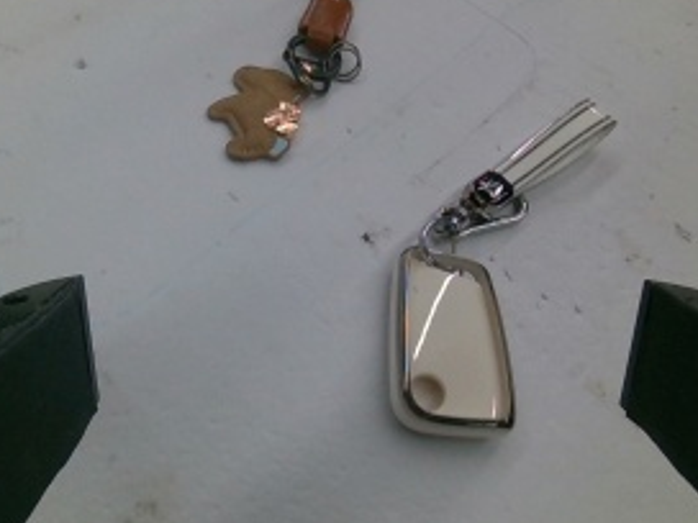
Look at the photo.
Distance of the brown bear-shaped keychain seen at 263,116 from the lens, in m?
0.245 m
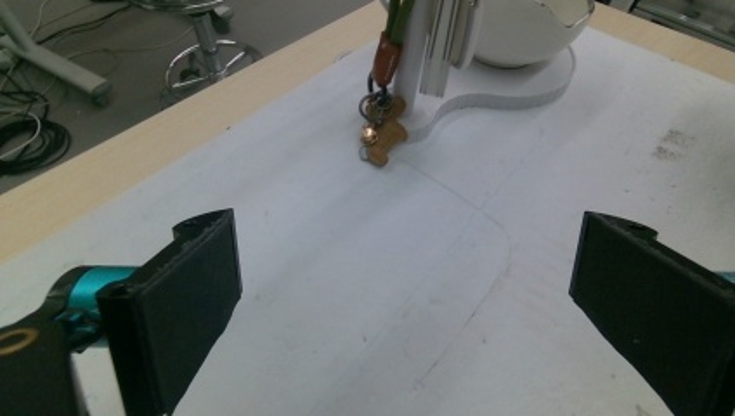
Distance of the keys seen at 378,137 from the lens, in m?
0.300 m
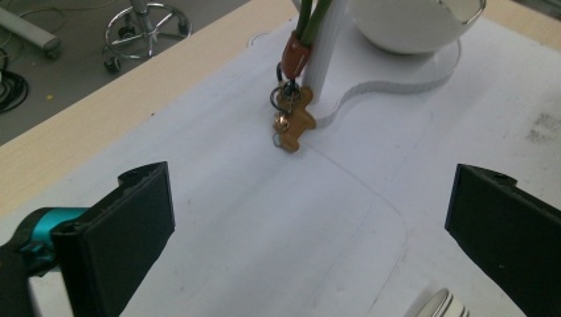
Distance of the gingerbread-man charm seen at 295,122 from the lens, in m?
0.250 m
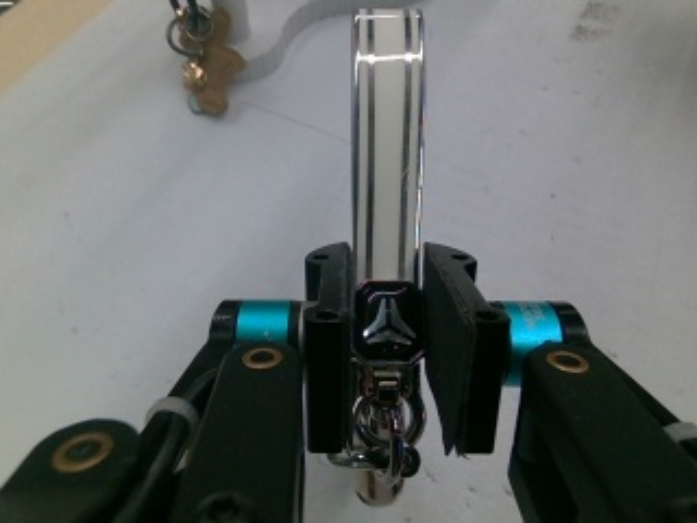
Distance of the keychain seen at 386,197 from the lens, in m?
0.095 m
